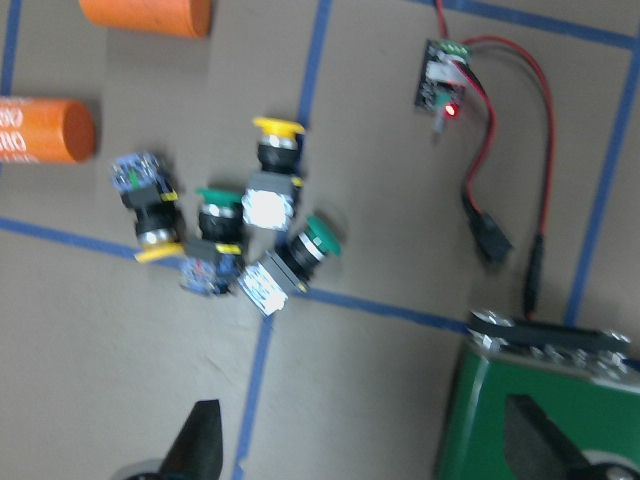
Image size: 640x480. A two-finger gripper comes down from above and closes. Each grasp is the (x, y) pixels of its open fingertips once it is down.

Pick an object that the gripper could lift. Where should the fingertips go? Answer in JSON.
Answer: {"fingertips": [[236, 179], [258, 237]]}

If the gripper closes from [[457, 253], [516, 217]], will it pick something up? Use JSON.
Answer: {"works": true}

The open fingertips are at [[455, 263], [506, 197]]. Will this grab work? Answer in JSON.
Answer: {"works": true}

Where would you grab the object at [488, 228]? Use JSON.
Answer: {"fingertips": [[461, 246], [505, 216]]}

